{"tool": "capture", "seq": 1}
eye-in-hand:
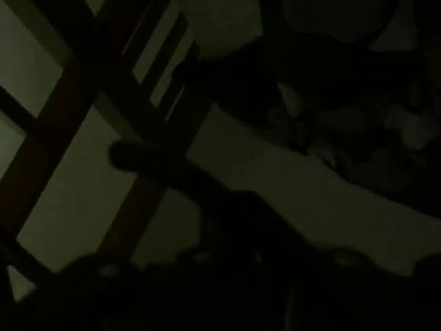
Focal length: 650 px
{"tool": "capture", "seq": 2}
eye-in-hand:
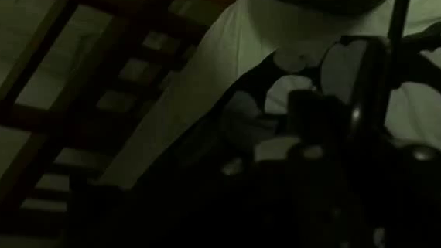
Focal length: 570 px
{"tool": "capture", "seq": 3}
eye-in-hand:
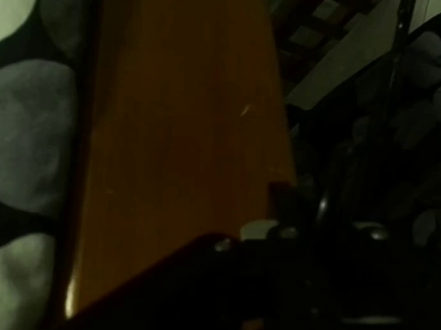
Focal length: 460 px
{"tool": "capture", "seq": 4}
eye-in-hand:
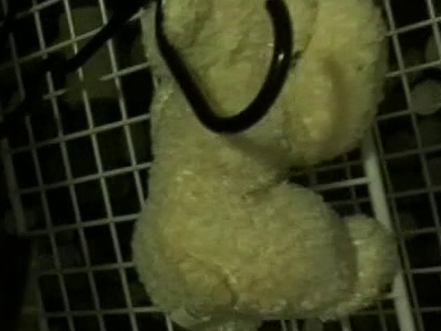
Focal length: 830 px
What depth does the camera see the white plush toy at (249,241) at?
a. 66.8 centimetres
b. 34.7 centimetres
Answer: b
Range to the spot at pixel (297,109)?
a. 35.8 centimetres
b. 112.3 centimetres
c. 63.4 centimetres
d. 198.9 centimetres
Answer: a
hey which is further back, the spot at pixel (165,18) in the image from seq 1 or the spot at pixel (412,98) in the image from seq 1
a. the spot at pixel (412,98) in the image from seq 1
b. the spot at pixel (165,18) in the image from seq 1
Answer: b
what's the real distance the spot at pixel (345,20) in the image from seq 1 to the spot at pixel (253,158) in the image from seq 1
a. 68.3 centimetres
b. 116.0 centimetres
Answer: a
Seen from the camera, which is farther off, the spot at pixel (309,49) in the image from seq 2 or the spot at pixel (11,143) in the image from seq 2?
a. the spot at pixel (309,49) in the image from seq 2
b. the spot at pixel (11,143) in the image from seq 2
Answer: b
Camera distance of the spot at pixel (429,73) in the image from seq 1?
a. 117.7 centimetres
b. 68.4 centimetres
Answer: b
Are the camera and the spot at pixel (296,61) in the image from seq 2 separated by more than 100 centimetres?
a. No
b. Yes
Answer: a
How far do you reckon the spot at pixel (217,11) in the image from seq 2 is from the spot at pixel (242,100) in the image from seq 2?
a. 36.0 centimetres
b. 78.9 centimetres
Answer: a
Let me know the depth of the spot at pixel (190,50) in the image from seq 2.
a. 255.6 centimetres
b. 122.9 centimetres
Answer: b
